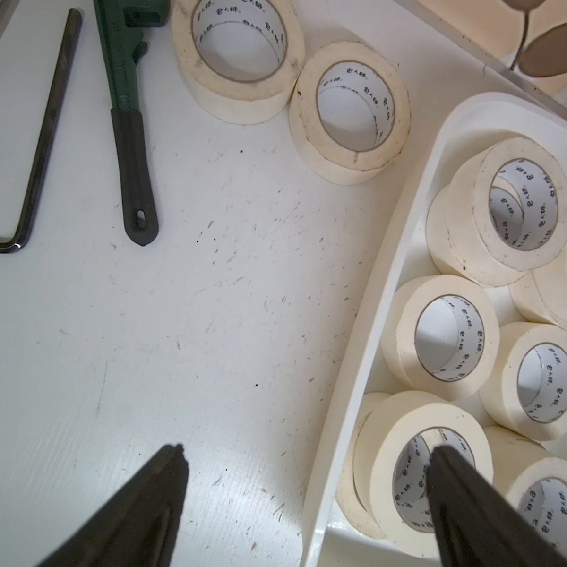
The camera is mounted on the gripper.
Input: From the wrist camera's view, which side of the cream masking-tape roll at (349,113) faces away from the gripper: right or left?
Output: Right.
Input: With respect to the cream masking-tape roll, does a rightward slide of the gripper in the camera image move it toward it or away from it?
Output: Toward it.
